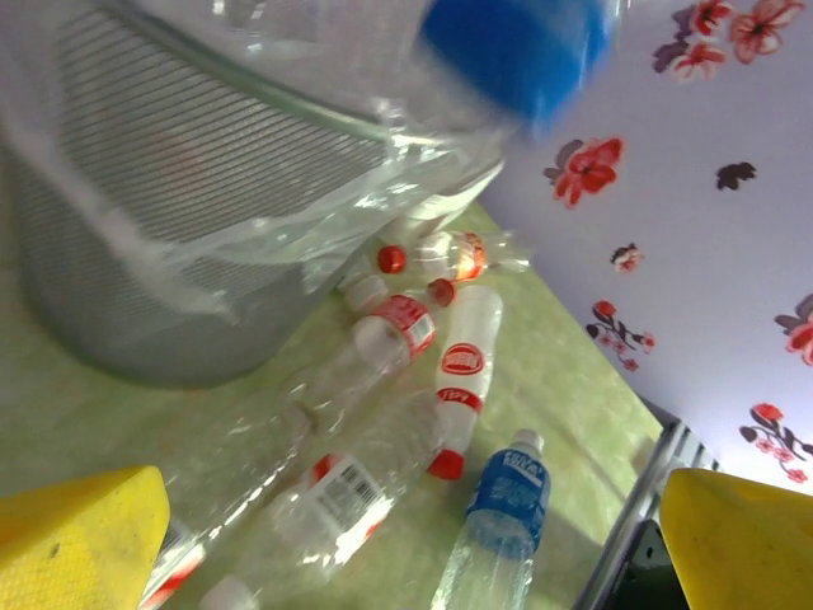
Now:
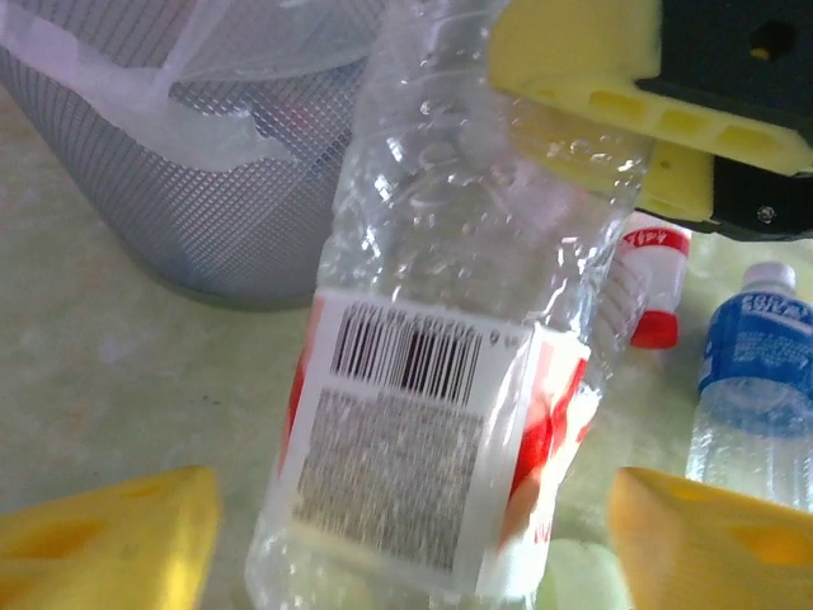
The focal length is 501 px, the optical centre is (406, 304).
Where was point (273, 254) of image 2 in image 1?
[176, 348]
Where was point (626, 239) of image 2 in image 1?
[441, 394]
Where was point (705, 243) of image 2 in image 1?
[495, 404]
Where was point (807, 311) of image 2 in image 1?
[542, 470]
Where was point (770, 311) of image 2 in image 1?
[519, 466]
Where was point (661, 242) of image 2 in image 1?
[463, 400]
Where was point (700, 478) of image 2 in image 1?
[451, 581]
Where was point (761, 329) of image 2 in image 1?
[511, 477]
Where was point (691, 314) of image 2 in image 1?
[474, 457]
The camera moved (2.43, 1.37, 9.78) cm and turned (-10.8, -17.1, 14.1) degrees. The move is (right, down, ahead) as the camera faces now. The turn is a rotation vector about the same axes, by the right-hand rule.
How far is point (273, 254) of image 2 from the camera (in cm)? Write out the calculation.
In image 1: (176, 348)
Lens distortion: small
With the camera's turn undone = (176, 348) rotated by (10.8, 17.1, -14.1) degrees = (344, 286)
Disparity in x = 344 - 273 = 71 px
Pixels from centre = 344 - 406 = -62 px
Depth = (focal length × move right - pixels from centre × move ahead) / disparity = (501 × 2.43 - (-62) × 9.78) / 71 = (1217.43 - (-606.36)) / 71 = 1823.79 / 71 = 25.7 cm
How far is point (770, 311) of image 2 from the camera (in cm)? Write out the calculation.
In image 1: (519, 466)
Lens distortion: small
With the camera's turn undone = (519, 466) rotated by (10.8, 17.1, -14.1) degrees = (713, 327)
Disparity in x = 713 - 770 = -57 px
Pixels from centre = 713 - 406 = 307 px
Depth = (focal length × move right - pixels from centre × move ahead) / disparity = (501 × 2.43 - 307 × 9.78) / (-57) = (1217.43 - 3002.46) / (-57) = -1785.03 / (-57) = 31.3 cm
